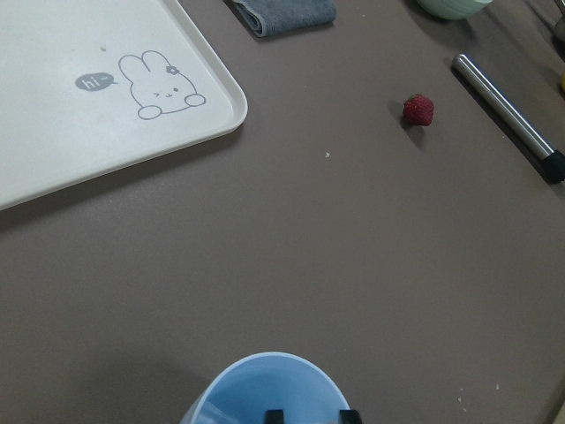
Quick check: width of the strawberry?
3.0 centimeters
